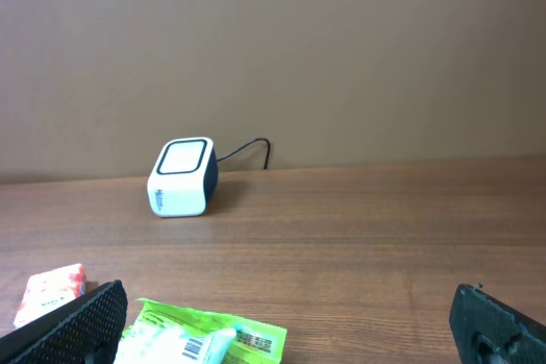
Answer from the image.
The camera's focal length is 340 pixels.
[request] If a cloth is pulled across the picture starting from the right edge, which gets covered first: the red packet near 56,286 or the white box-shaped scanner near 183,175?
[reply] the white box-shaped scanner
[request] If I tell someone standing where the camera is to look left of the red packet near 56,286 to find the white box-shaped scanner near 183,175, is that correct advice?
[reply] no
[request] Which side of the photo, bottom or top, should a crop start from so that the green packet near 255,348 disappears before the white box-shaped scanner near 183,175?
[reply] bottom
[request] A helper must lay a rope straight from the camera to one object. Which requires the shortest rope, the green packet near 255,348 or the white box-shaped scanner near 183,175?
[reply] the green packet
